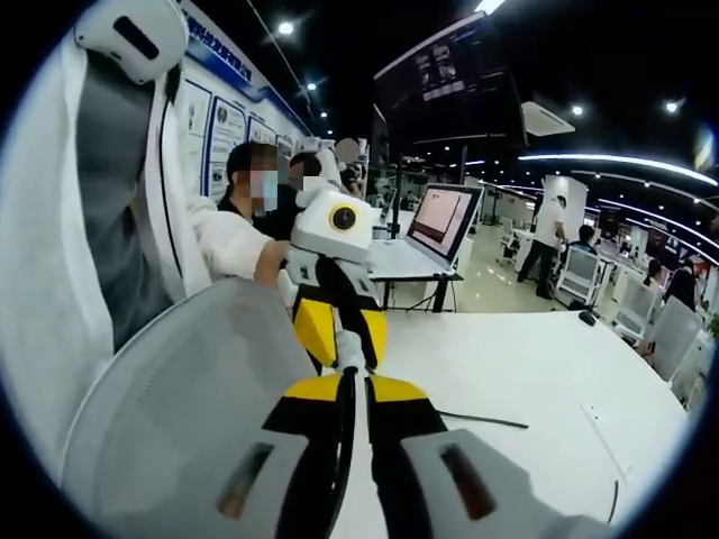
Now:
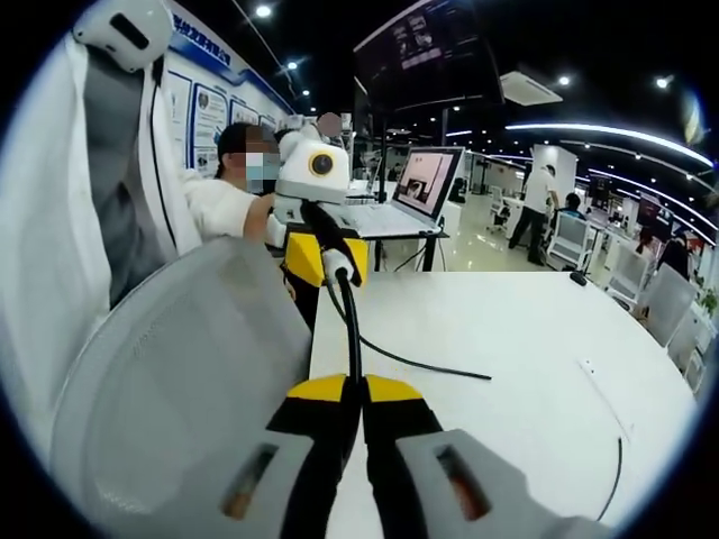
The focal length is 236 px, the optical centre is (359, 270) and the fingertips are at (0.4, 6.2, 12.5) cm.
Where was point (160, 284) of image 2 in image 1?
[166, 327]
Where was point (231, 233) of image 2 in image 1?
[242, 274]
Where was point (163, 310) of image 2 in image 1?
[169, 354]
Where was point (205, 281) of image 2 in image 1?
[212, 322]
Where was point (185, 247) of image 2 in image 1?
[193, 285]
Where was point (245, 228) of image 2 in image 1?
[256, 272]
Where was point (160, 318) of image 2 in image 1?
[165, 363]
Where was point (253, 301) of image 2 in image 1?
[261, 343]
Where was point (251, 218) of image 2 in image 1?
[262, 262]
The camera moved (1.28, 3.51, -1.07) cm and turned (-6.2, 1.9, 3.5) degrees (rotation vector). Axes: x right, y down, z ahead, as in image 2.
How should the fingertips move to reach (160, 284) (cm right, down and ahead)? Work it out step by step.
In image 1: (166, 327)
Lens distortion: too large to triangulate
Estimated depth ≈ 17.8 cm
Right of the camera ≈ -20.4 cm
Down from the camera ≈ 1.4 cm
Offset = (right, down, depth) - fingertips = (-20.4, 1.4, 17.8) - (0.4, 6.2, 12.5) = (-20.8, -4.8, 5.3) cm
Between the fingers? no
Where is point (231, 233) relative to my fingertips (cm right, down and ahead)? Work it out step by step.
In image 1: (242, 274)
Lens distortion: too large to triangulate
Estimated depth ≈ 29.0 cm
Right of the camera ≈ -17.6 cm
Down from the camera ≈ -5.2 cm
Offset = (right, down, depth) - fingertips = (-17.6, -5.2, 29.0) - (0.4, 6.2, 12.5) = (-18.0, -11.4, 16.5) cm
Between the fingers? no
